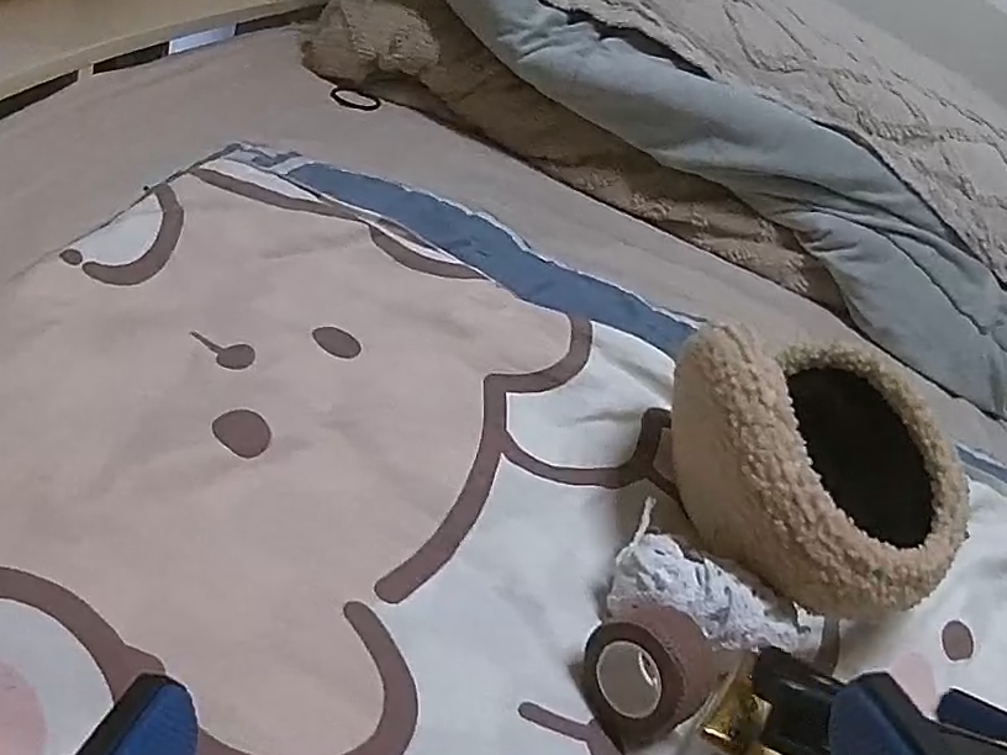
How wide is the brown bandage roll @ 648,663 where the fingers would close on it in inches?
1.9 inches
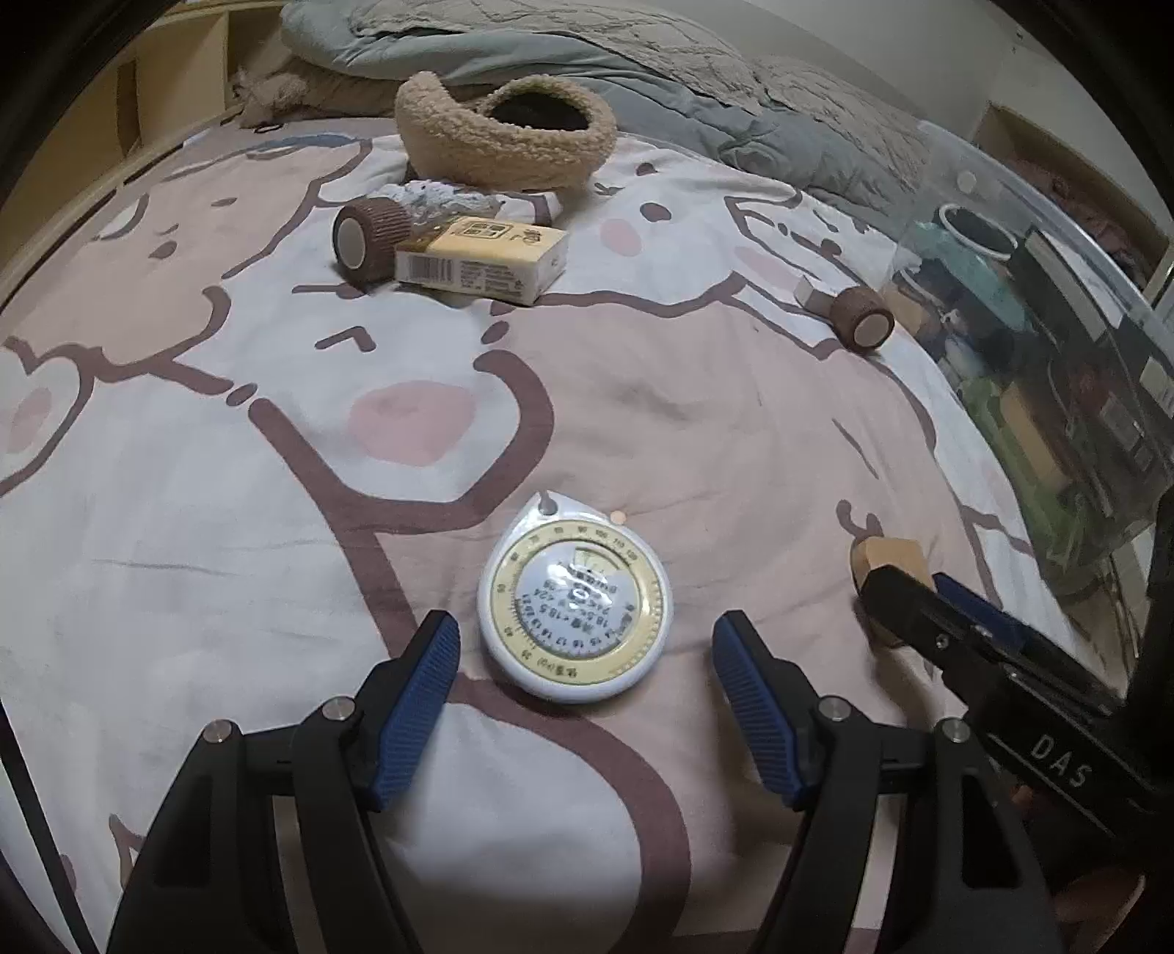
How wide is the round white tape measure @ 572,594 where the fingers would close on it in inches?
2.0 inches
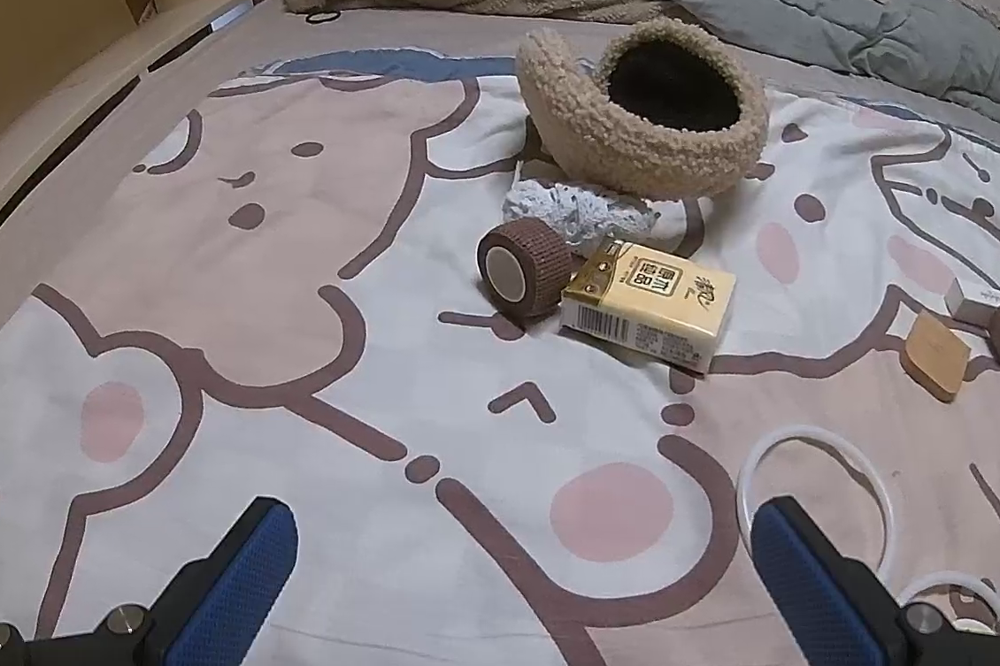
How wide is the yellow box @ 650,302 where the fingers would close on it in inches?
2.8 inches
